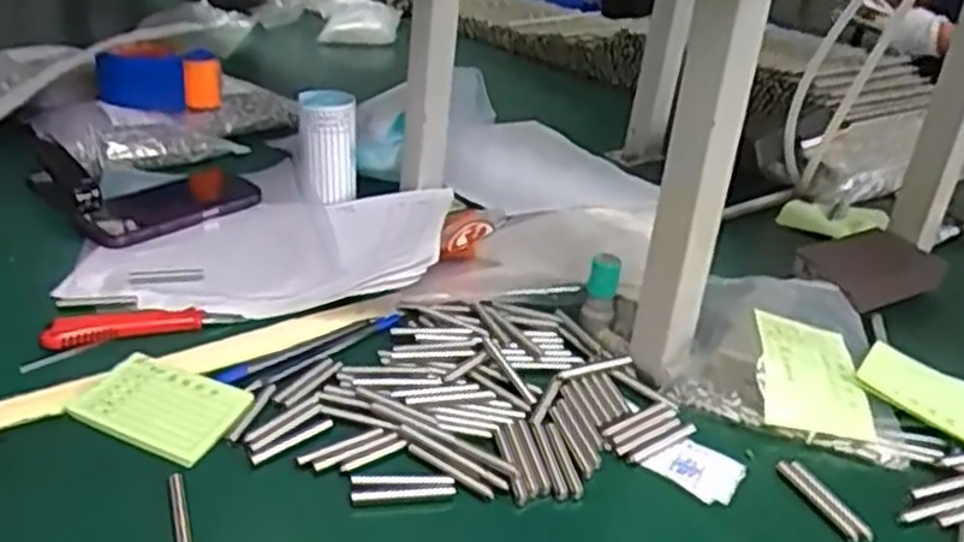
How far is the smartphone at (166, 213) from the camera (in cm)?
81.5
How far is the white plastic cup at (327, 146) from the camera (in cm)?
82.5
